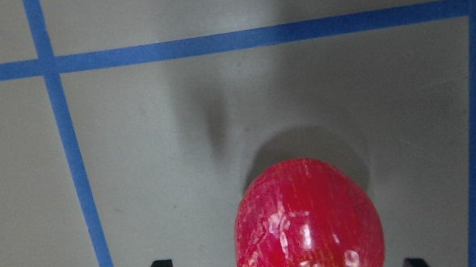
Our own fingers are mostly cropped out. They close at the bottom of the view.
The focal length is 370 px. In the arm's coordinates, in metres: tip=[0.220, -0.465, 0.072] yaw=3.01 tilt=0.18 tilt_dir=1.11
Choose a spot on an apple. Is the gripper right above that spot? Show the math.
Apple: pixel (309, 239)
Going straight down, the gripper lands at: (289, 250)
Gap right in the image ≈ 0.009 m
Gap up in the image ≈ 0.005 m
Image right, in the arm's axes = (cos(yaw), sin(yaw)) = (cos(3.01), sin(3.01)) = (-0.991, 0.131)
Image up, in the arm's axes = (-sin(yaw), cos(yaw)) = (-0.131, -0.991)
Move = gap right * image right + gap up * image up = 0.009 * (-0.991, 0.131) + 0.005 * (-0.131, -0.991) = (-0.010, -0.004) m
Target = tip + move = (0.220, -0.465) + (-0.010, -0.004) = (0.210, -0.469) m
Distance to move = sqrt((-0.010)^2 + (-0.004)^2) = 0.011 m
Lined up (within 0.02 m)? 0.011 < 0.02, so yes
